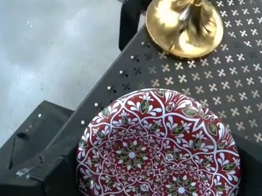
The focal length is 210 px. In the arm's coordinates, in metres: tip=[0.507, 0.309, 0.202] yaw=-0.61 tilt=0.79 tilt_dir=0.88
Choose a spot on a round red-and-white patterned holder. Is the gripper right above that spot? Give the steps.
Round red-and-white patterned holder: at (159, 158)
Going straight down, the gripper lands at: (154, 144)
Gap right in the picture: about -0.003 m
Gap up in the picture: about -0.013 m
Picture right, in the arm's axes = (cos(yaw), sin(yaw)) = (cos(-0.61), sin(-0.61)) = (0.820, -0.573)
Picture up, in the arm's axes = (-sin(yaw), cos(yaw)) = (0.573, 0.820)
Move = gap right * picture right + gap up * picture up = -0.003 * (0.820, -0.573) + (-0.013) * (0.573, 0.820) = (-0.010, -0.009) m
Target = tip + move = (0.507, 0.309) + (-0.010, -0.009) = (0.497, 0.300) m
Length of the move = sqrt((-0.010)^2 + (-0.009)^2) = 0.013 m
Lined up (within 0.02 m)? 0.013 < 0.02, so yes
